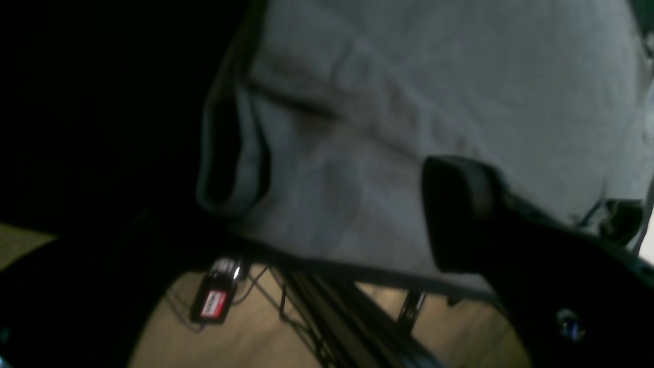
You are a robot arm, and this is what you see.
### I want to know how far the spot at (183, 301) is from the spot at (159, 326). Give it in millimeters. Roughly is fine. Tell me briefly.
~92 mm

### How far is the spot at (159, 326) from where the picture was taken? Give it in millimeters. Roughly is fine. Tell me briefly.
784 mm from the camera.

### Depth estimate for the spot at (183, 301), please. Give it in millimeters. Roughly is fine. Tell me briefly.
798 mm from the camera.

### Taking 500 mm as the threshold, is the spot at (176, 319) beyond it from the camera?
yes

